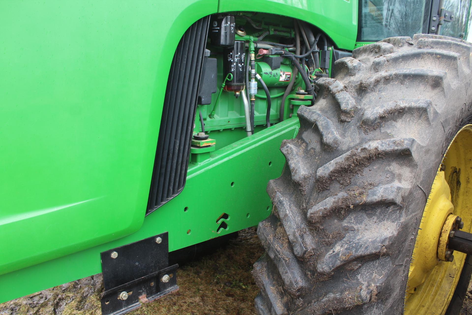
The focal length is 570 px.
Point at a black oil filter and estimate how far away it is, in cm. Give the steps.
Position in the image: (223, 30)
Edges: (221, 45), (225, 15)
Span in the image = sqrt((225 - 221)**2 + (45 - 15)**2) = 30 px
Physical span ~ 13.7 cm
Distance from the camera = focal length * physical span / span in the image = 570 * 13.7 / 30 = 260.3 cm
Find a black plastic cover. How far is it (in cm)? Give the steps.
Position in the image: (207, 81)
Edges: (205, 104), (209, 50)
Span in the image = sqrt((209 - 205)**2 + (104 - 50)**2) = 54 px
Physical span ~ 24.3 cm
Distance from the camera = focal length * physical span / span in the image = 570 * 24.3 / 54 = 256.5 cm
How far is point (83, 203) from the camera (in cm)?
213.2
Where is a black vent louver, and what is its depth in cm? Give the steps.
Position in the image: (178, 117)
Edges: (157, 208), (199, 19)
Span in the image = sqrt((199 - 157)**2 + (208 - 19)**2) = 194 px
Physical span ~ 82.0 cm
Distance from the camera = focal length * physical span / span in the image = 570 * 82.0 / 194 = 240.9 cm
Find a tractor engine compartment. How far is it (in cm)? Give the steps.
Position in the image: (233, 88)
Edges: (146, 213), (307, 23)
Span in the image = sqrt((307 - 146)**2 + (213 - 23)**2) = 249 px
Physical span ~ 124.7 cm
Distance from the camera = focal length * physical span / span in the image = 570 * 124.7 / 249 = 285.5 cm
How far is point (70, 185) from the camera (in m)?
2.09
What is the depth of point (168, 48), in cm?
221.2
